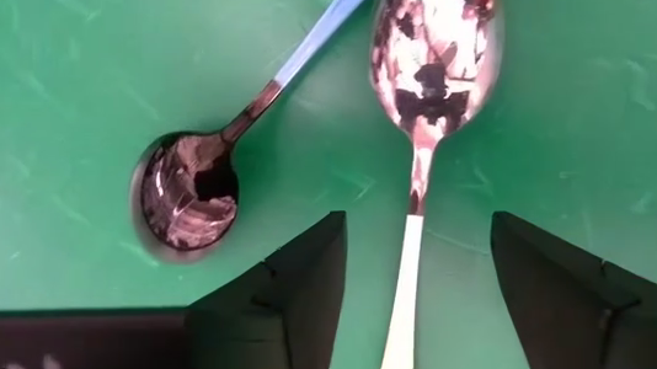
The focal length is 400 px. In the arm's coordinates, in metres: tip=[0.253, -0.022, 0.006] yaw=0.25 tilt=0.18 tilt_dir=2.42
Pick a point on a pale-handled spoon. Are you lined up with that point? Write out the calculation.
Pale-handled spoon: pixel (434, 39)
Spot straight below the gripper: (420, 223)
Gap right in the image ≈ 0.003 m
Gap up in the image ≈ 0.050 m
Image right, in the arm's axes = (cos(yaw), sin(yaw)) = (cos(0.25), sin(0.25)) = (0.969, 0.247)
Image up, in the arm's axes = (-sin(yaw), cos(yaw)) = (-0.247, 0.969)
Move = gap right × image right + gap up × image up = 0.003 × (0.969, 0.247) + 0.050 × (-0.247, 0.969) = (-0.009, 0.049) m
Goal = tip + move = (0.253, -0.022) + (-0.009, 0.049) = (0.244, 0.027) m
Length of the move = √((-0.009)² + 0.049²) = 0.050 m
Lined up (within 0.02 m)? 0.050 ≥ 0.02, so no
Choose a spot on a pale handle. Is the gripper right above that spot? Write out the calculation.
Pale handle: pixel (401, 292)
Spot straight below the gripper: (420, 223)
Gap right in the image ≈ -0.005 m
Gap up in the image ≈ -0.023 m
Image right, in the arm's axes = (cos(yaw), sin(yaw)) = (cos(0.25), sin(0.25)) = (0.969, 0.247)
Image up, in the arm's axes = (-sin(yaw), cos(yaw)) = (-0.247, 0.969)
Move = gap right × image right + gap up × image up = -0.005 × (0.969, 0.247) + (-0.023) × (-0.247, 0.969) = (0.001, -0.024) m
Goal = tip + move = (0.253, -0.022) + (0.001, -0.024) = (0.254, -0.046) m
Length of the move = √(0.001² + (-0.024)²) = 0.024 m
Lined up (within 0.02 m)? 0.024 ≥ 0.02, so no
